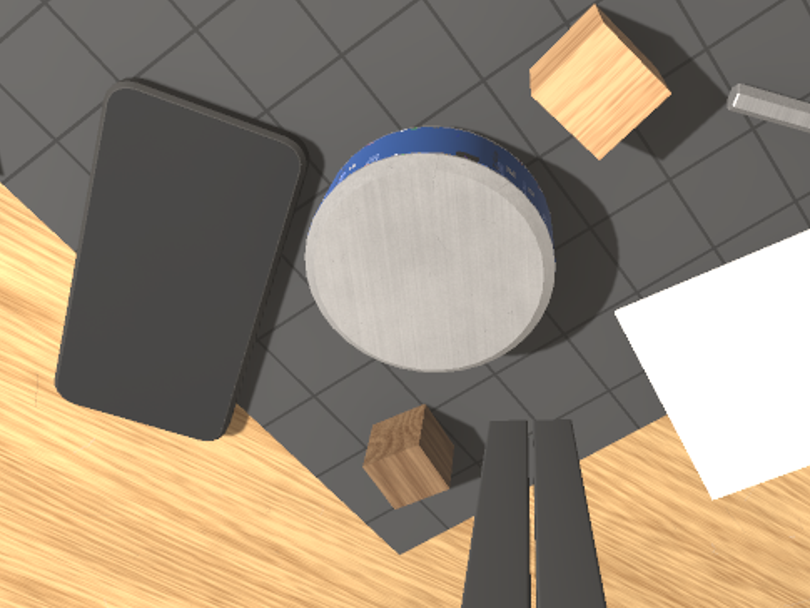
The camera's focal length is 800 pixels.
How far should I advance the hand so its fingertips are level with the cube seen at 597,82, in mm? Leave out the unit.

161

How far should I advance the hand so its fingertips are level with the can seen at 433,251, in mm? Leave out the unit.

154

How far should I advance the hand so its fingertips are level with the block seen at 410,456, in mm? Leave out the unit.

160

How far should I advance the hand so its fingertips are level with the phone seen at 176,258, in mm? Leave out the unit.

180

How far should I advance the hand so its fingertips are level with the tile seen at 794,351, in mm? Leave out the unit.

184

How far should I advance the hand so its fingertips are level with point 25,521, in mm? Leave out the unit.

184

